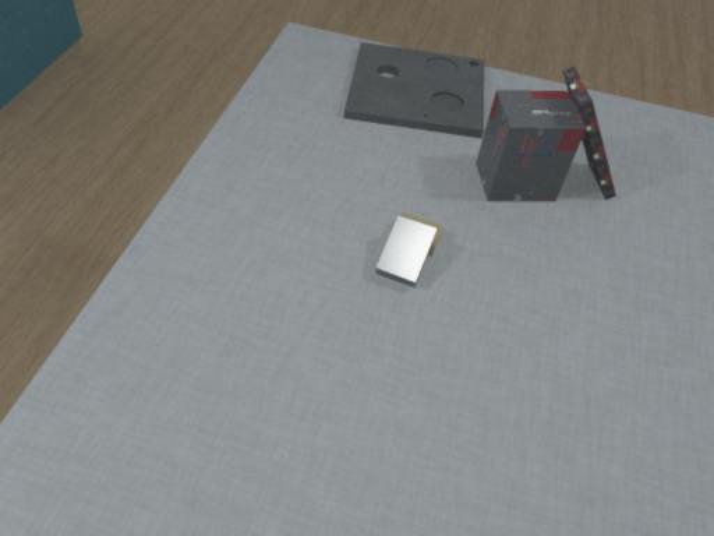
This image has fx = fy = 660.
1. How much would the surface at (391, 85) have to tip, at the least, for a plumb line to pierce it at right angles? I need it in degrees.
0
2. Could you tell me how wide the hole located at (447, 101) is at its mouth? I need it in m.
0.05
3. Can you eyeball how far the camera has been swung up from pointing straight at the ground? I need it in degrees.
41
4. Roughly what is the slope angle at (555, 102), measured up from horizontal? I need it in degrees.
0
